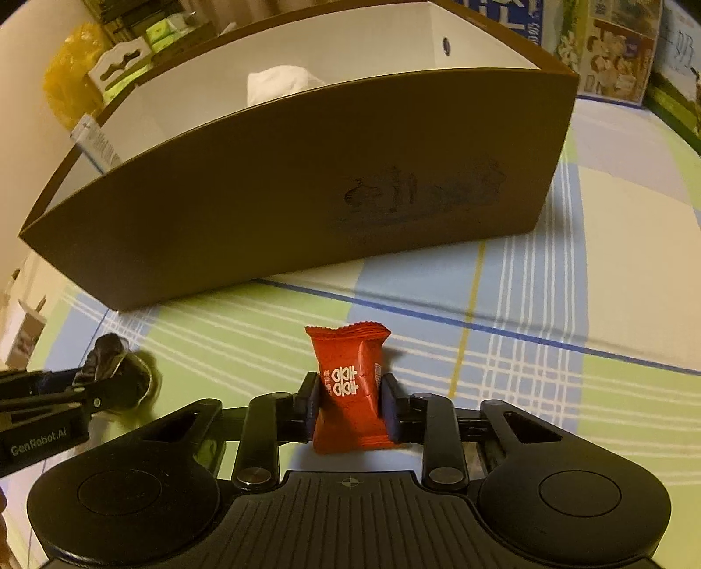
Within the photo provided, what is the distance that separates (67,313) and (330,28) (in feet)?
1.309

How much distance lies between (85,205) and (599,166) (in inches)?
14.86

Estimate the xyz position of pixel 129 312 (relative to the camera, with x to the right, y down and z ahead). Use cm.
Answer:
(-18.3, 0.7, 23.1)

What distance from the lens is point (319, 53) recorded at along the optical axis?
0.877 feet

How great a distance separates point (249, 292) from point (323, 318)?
0.058 metres

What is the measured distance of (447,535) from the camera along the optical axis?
41mm

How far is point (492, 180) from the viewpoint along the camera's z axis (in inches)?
5.96

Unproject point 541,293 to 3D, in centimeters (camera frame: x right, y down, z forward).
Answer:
(11.5, -0.6, 17.2)

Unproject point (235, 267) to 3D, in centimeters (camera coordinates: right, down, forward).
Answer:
(-7.2, -2.3, 19.8)

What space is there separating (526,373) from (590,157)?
0.219 metres

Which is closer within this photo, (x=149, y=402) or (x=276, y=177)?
(x=276, y=177)

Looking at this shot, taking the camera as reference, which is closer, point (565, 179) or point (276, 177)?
point (276, 177)

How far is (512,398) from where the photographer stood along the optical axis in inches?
5.93

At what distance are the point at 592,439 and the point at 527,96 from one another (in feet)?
0.564

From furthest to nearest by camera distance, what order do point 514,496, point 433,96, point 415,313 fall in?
point 415,313 → point 433,96 → point 514,496

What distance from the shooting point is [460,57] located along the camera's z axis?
0.213 metres

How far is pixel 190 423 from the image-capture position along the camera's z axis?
0.077 metres

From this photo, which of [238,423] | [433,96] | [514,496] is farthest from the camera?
[433,96]

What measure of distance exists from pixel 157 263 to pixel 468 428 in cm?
19.4

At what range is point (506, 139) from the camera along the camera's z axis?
0.417 ft

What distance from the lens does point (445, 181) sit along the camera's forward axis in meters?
0.151

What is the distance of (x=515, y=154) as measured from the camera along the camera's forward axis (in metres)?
0.135

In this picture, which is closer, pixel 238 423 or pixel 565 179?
pixel 238 423
